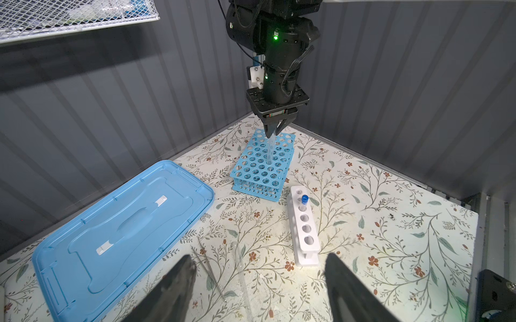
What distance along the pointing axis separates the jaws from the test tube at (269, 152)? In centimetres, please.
34.6 cm.
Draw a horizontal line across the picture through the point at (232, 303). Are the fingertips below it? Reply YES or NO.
NO.
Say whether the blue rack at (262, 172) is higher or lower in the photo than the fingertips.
Higher.
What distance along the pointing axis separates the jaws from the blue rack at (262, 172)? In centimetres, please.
33.4 cm.
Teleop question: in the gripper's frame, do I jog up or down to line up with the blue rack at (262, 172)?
Down.
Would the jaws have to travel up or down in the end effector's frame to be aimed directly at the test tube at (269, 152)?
Down.
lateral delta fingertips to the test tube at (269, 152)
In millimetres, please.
Right: 32 mm.
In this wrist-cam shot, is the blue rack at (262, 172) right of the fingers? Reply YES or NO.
YES.
